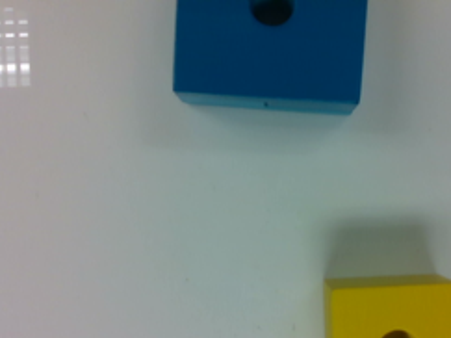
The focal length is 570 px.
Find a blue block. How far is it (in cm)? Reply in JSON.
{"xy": [299, 64], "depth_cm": 20.3}
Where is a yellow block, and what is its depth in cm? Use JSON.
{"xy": [394, 335], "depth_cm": 22.5}
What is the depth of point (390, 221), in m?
0.234
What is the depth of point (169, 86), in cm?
23.1
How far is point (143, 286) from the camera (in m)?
0.232
